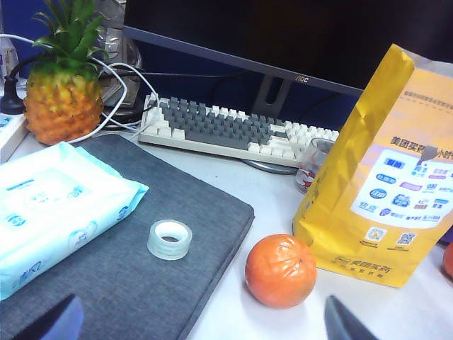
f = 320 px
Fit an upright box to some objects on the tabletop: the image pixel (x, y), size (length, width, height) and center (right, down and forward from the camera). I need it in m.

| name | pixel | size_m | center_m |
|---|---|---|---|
| orange persimmon fruit | [280, 269] | [0.071, 0.051, 0.074] | [0.053, 0.118, 0.349] |

